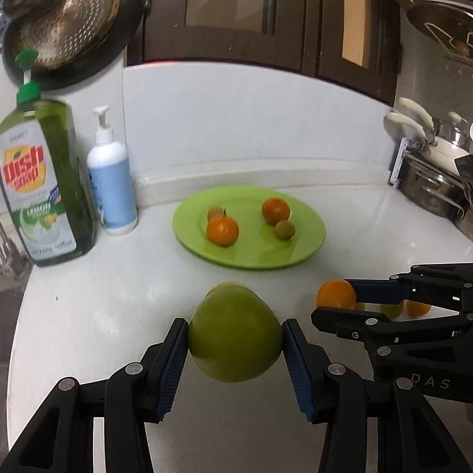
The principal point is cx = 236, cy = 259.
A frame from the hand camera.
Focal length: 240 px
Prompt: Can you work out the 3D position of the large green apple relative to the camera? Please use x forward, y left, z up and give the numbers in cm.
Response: 9.8, 0.0, -2.9

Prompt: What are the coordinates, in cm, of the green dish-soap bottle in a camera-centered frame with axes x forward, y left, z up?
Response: 23.9, 20.9, 5.7

